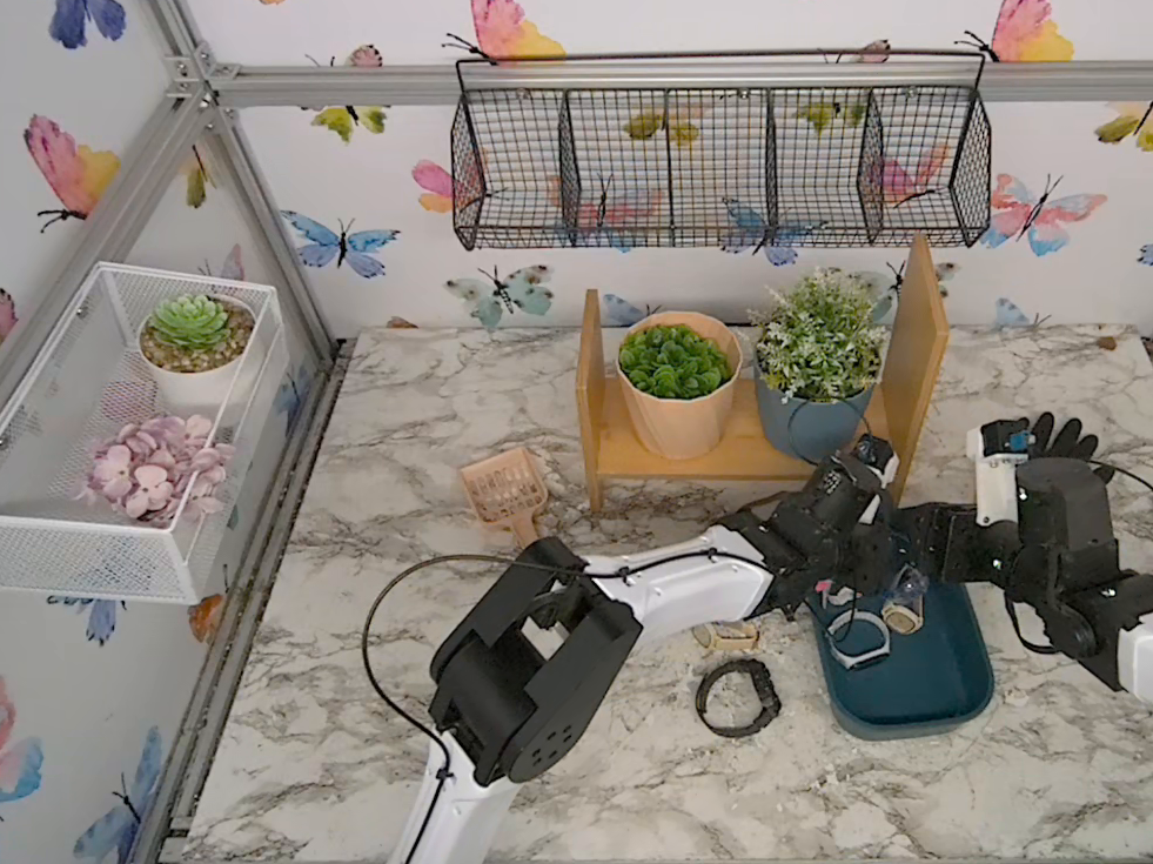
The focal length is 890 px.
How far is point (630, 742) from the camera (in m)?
0.89
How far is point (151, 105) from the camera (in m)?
0.91
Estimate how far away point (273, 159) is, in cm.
104.1
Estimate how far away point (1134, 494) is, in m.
1.07
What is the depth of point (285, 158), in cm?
104.1
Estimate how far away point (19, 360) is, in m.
0.68
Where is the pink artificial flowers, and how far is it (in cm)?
(161, 468), 63.5 cm
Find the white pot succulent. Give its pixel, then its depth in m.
(190, 347), 0.726 m
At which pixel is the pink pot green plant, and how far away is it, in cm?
(677, 370), 93.2 cm
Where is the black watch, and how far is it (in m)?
(770, 709), 0.871 m
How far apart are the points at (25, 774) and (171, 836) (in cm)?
16.5
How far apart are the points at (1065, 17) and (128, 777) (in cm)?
122.1
